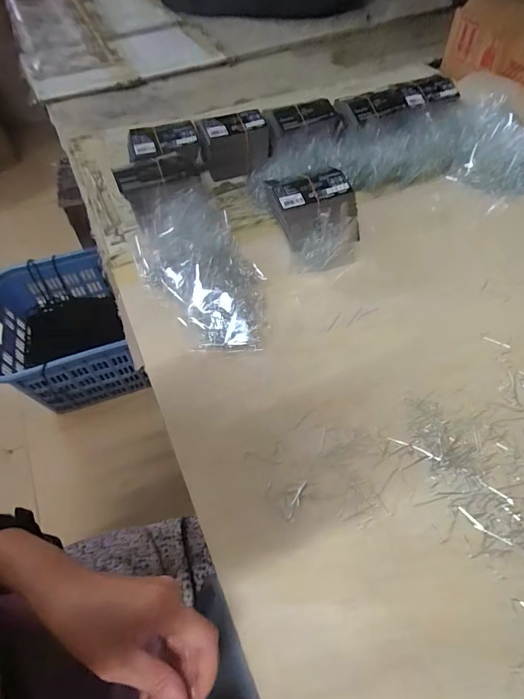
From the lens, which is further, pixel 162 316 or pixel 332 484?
pixel 162 316

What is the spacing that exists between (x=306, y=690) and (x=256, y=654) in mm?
41

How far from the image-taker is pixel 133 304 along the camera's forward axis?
51.1cm

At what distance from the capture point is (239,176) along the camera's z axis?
65.3 centimetres

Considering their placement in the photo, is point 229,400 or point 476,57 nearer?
point 229,400

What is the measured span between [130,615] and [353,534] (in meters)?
0.181

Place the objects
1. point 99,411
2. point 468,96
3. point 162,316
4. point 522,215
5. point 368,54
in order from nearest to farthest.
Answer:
point 162,316 < point 522,215 < point 468,96 < point 368,54 < point 99,411

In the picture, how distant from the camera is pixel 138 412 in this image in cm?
121.0

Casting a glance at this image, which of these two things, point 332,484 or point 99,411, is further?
point 99,411

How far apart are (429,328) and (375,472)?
0.188 meters

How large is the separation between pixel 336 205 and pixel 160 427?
0.880 meters

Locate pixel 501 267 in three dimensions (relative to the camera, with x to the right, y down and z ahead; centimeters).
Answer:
(31.2, -10.7, 52.8)

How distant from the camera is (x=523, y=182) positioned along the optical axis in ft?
1.953

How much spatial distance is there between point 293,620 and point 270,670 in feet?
0.113

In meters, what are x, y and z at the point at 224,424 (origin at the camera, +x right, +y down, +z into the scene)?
(-0.037, 0.074, 0.400)

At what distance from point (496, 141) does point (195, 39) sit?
84.1 centimetres

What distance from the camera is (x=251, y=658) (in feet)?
0.964

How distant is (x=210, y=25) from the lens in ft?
3.447

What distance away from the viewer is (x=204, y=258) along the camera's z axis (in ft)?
1.637

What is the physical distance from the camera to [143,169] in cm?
55.3

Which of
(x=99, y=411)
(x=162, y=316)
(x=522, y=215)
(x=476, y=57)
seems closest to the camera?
(x=162, y=316)

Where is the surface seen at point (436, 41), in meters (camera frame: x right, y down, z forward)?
(0.422, -0.744, 0.976)

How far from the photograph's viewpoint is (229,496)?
35.8 centimetres
